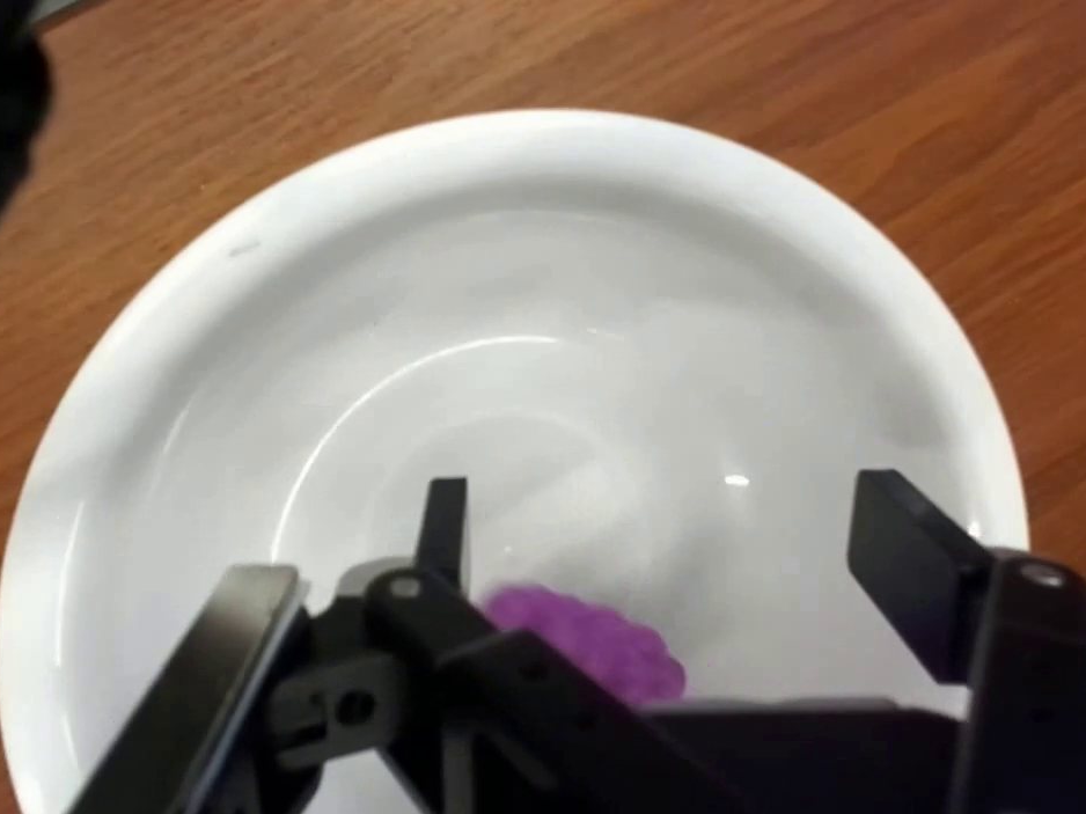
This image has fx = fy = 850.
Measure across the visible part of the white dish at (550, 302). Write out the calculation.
Physical span ~ 18.6 cm
Opposite edges: (19, 507), (984, 376)
Apparent span = sqrt((984 - 19)**2 + (507 - 376)**2) = 974 px
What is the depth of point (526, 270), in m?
0.193
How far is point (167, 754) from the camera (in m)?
0.087
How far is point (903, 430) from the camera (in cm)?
19.0
